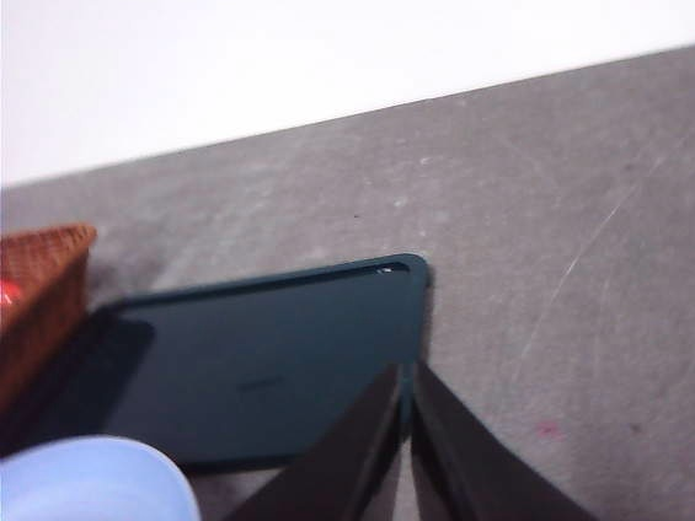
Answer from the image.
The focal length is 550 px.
Q: Determine if the end effector, advanced 10 centimeters along its pointing direction, would still be short of the tray @ (260,363). Write 1 for yes and 0 for no.
A: 1
Q: Does the end effector have to travel left to line up with the tray @ (260,363)? Write 1 for yes and 0 for no.
A: 1
